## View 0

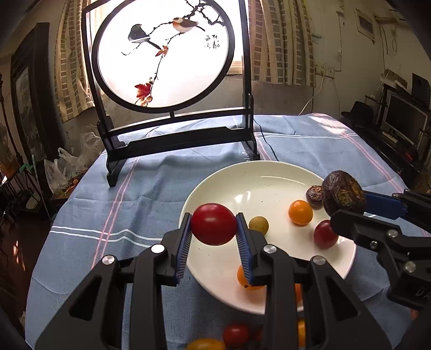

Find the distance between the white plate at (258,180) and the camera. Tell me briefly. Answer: The camera is 0.294 m from the white plate at (258,180).
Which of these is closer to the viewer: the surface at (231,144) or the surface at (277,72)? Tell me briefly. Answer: That would be the surface at (231,144).
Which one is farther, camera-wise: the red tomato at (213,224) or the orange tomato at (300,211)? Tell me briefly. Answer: I'd go with the orange tomato.
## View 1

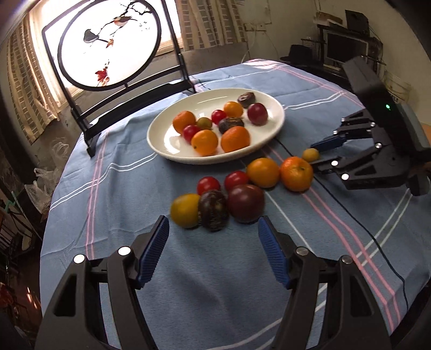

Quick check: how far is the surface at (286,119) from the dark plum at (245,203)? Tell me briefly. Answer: Just about 0.221 m.
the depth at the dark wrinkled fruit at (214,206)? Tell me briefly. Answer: About 0.160 m from the camera.
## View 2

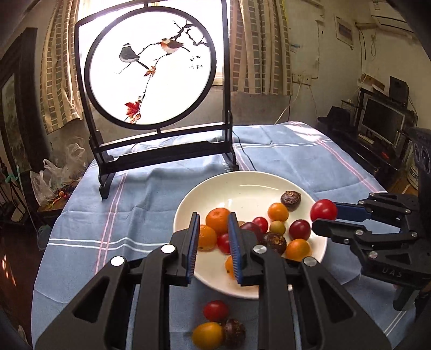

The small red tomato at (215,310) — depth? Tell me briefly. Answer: Close to 0.150 m.
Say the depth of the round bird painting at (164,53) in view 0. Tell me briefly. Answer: It's about 0.253 m away.
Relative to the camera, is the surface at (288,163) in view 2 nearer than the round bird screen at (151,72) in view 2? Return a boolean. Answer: false
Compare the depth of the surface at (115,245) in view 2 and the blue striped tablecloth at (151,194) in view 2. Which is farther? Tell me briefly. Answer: The blue striped tablecloth at (151,194) in view 2.
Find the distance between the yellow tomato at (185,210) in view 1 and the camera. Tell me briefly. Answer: Its depth is about 0.166 m.
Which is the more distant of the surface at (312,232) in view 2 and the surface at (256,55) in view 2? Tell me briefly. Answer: The surface at (256,55) in view 2 is the farther one.
